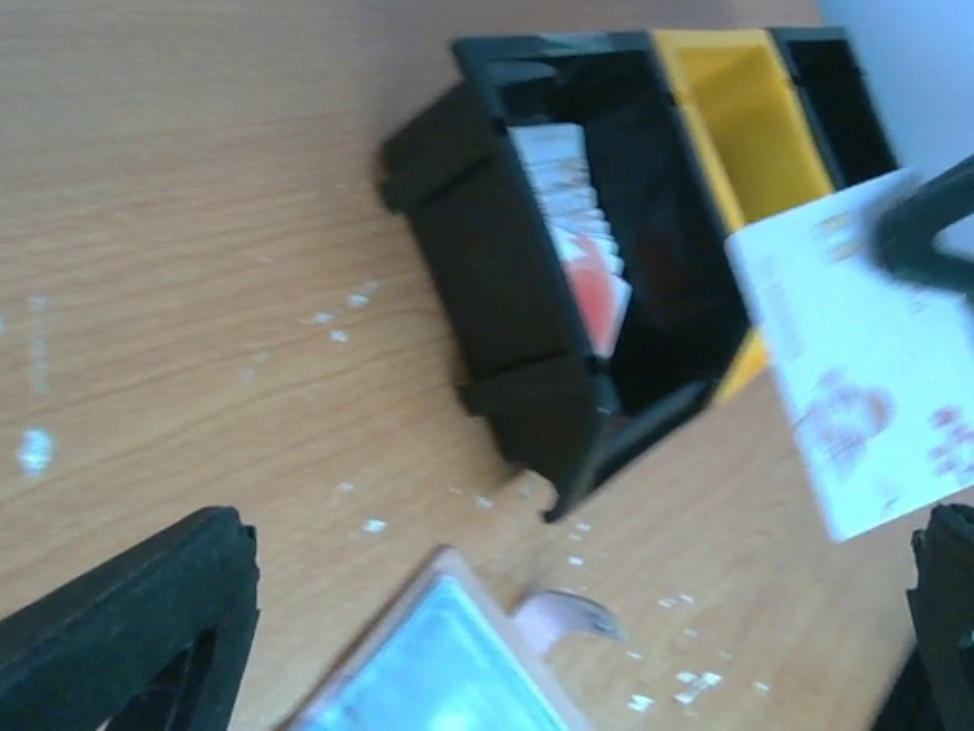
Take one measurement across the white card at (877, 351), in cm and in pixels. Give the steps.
True span ≈ 5.3 cm
Opposite edges: (781, 387), (968, 319)
Span in pixels = √((968 - 781)² + (387 - 319)²) = 199 px
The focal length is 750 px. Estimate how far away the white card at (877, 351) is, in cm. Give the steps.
Depth = focal length × true span / span in pixels = 750 × 5.3 / 199 = 20.0 cm
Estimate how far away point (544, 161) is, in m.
0.342
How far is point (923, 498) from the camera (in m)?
0.185
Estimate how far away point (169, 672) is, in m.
0.081
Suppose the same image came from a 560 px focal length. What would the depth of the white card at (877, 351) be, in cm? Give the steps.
Depth = focal length × true span / span in pixels = 560 × 5.3 / 199 = 14.9 cm
